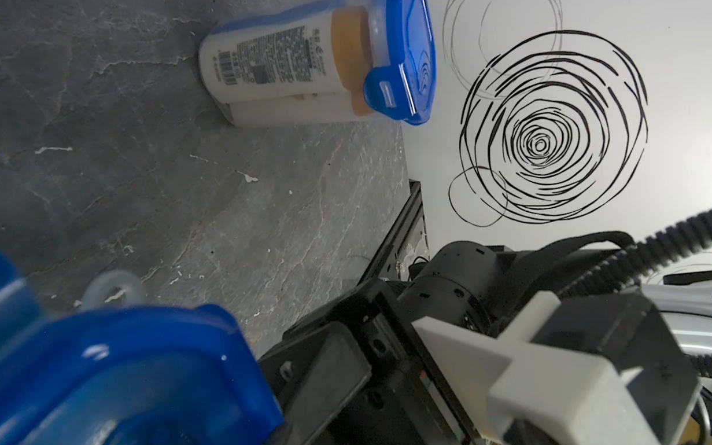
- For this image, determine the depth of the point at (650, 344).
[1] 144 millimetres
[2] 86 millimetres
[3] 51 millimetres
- [2] 86 millimetres
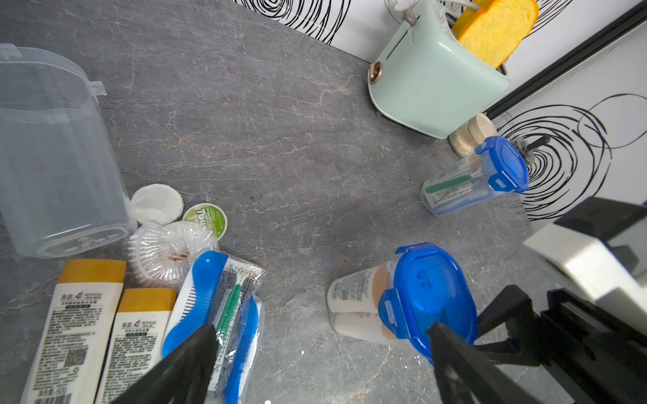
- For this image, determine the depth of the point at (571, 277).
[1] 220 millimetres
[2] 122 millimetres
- [2] 122 millimetres
